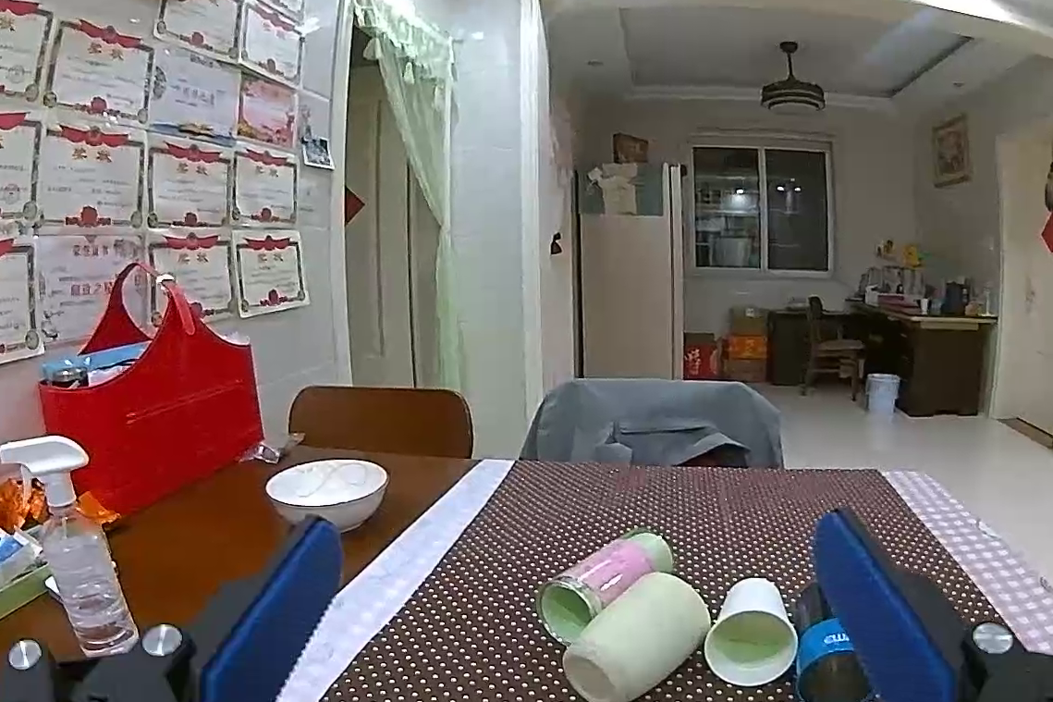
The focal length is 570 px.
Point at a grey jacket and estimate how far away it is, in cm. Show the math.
Position in the image: (655, 426)
Opposite edges: (532, 419), (780, 426)
Size in the image = √((780 - 532)² + (426 - 419)²) = 248 px
Real size ≈ 50.4 cm
Distance = focal length · real size / size in the image = 570 · 50.4 / 248 = 115.8 cm
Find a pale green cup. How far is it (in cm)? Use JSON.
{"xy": [637, 639], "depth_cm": 37.5}
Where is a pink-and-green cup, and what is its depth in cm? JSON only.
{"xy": [606, 581], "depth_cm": 45.5}
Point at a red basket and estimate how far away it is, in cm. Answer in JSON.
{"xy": [152, 403], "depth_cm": 69.2}
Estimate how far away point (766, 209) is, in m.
4.864
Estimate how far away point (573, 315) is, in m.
3.997
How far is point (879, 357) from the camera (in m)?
4.076
